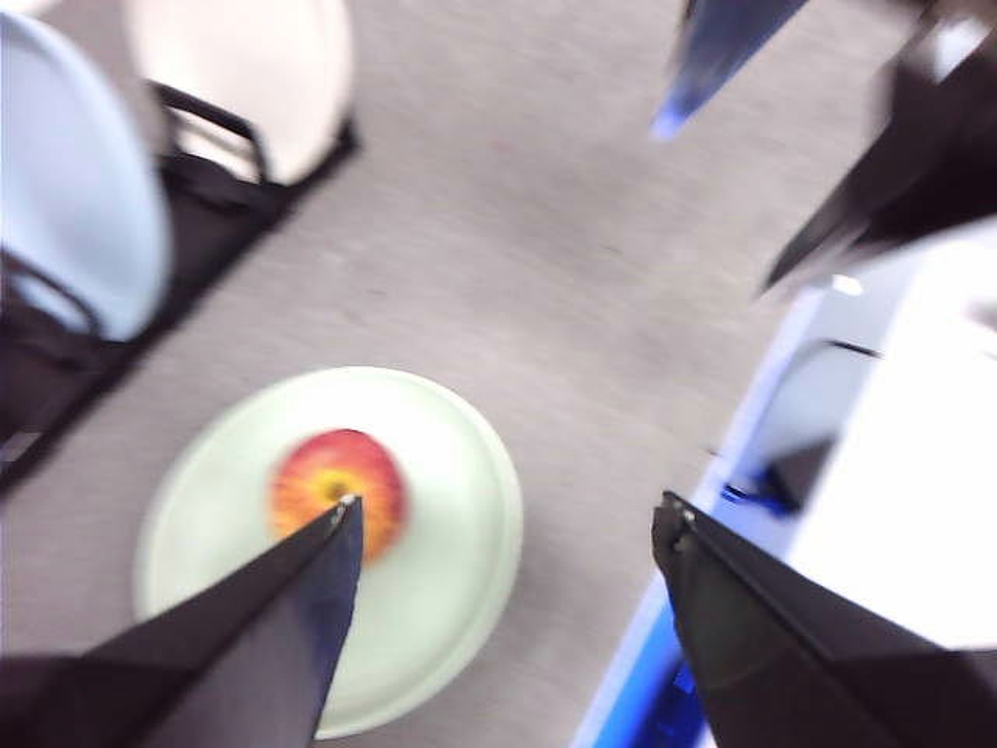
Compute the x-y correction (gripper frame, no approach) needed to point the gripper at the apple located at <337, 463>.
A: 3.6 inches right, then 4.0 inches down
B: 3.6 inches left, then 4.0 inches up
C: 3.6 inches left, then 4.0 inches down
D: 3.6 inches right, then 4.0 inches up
C
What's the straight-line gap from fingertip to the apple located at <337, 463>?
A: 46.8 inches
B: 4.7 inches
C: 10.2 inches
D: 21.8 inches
C
